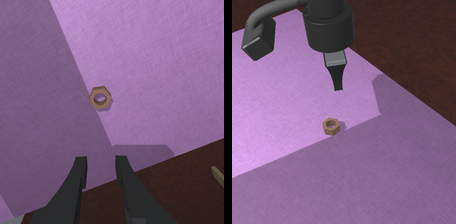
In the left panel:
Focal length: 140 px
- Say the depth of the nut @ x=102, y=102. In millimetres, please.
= 186
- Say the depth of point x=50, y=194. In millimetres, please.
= 270
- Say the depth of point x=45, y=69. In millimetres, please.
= 166
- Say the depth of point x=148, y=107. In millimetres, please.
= 204
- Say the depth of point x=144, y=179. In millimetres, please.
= 1703
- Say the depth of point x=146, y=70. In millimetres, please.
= 181
